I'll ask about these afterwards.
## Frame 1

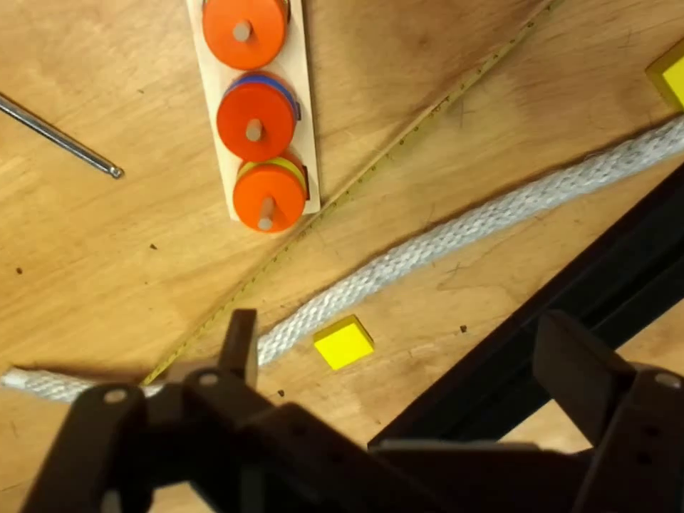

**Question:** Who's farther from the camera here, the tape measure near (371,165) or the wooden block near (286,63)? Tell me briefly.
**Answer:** I'd go with the tape measure.

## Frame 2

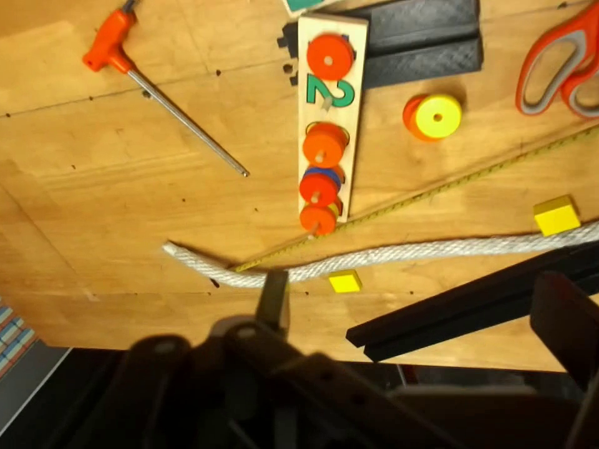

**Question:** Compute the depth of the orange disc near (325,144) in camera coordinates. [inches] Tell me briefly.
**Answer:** Maybe 15.7 inches.

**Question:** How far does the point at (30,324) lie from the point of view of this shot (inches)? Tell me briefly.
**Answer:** Roughly 35.6 inches.

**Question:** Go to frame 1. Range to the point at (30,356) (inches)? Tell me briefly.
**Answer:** The point at (30,356) sits about 14.1 inches away.

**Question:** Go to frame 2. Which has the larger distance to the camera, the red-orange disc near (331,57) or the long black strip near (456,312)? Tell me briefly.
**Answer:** The long black strip is the more distant one.

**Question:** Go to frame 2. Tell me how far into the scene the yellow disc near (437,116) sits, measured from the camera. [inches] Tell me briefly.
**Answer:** It's about 14.8 inches away.

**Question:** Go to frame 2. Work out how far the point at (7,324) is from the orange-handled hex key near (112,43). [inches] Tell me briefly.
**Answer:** roughly 37.9 inches

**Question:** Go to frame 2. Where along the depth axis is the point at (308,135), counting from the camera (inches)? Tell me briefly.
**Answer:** Somewhere near 15.9 inches.

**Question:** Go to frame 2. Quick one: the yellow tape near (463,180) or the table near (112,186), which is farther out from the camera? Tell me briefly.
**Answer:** The table lies farther out.

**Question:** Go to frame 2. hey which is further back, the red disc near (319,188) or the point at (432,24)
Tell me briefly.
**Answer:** The more distant is the red disc near (319,188).

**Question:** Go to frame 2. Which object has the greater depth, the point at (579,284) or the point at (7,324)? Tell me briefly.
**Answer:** The point at (7,324) is farther.

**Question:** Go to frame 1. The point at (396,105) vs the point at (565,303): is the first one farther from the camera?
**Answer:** No

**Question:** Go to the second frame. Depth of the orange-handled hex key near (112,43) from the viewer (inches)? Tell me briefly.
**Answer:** Estimated at 17.0 inches.

